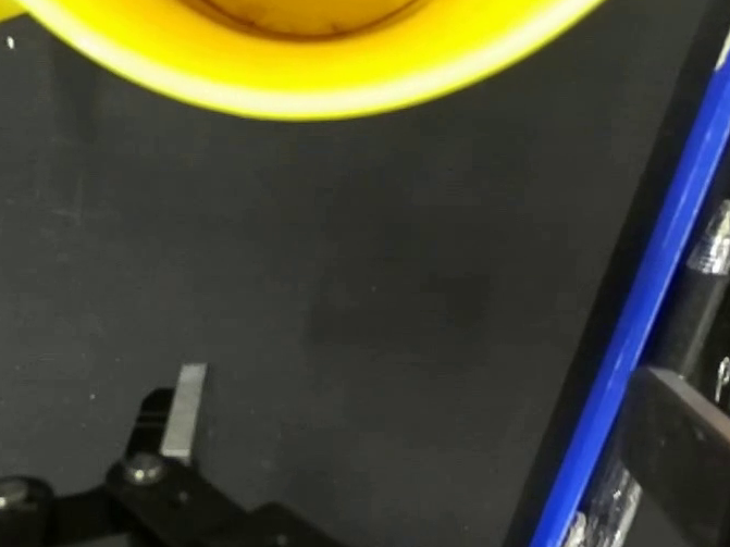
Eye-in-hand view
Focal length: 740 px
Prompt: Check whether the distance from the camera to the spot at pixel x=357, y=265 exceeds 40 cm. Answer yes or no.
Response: No.

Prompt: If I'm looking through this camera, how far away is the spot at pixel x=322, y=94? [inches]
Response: 3.0

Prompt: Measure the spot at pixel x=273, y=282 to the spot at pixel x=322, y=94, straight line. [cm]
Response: 11.0

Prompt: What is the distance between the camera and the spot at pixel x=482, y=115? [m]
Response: 0.173

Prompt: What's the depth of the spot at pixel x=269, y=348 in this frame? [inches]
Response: 7.4

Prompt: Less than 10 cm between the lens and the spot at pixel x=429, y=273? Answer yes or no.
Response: No.

